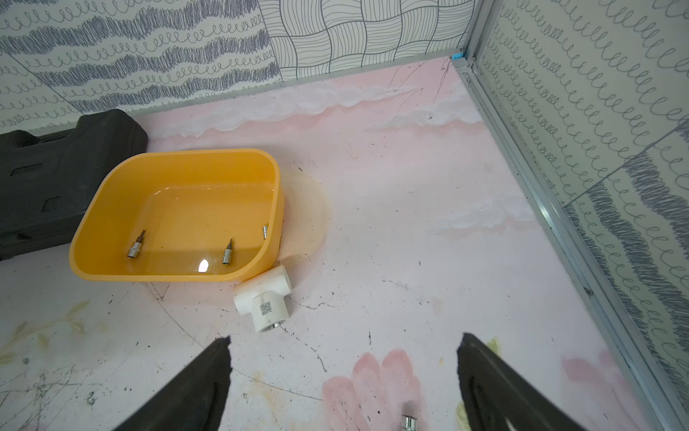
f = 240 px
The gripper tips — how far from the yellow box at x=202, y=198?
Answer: It measures 35.5 centimetres.
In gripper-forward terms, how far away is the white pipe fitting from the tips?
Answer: 14.1 centimetres ahead.
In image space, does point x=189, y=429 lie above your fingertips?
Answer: No.
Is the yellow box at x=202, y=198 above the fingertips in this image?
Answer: Yes.
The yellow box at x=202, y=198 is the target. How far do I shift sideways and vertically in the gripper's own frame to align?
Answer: Go 21.6 centimetres left and 6.2 centimetres down.
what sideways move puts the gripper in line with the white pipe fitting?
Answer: 9.1 centimetres left, roughly.
